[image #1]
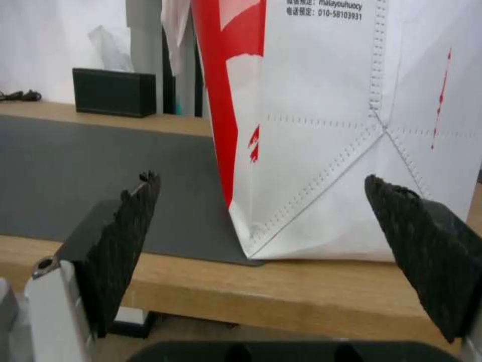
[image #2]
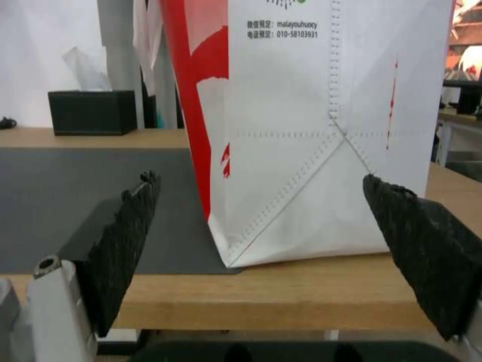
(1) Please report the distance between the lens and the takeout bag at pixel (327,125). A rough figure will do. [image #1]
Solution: about 184 mm
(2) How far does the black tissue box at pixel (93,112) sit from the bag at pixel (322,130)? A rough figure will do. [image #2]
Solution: about 718 mm
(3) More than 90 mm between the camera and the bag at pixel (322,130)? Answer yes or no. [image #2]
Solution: yes
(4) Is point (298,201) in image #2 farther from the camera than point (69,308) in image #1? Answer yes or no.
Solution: yes
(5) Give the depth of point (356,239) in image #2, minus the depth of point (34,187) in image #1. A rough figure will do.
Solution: -93 mm
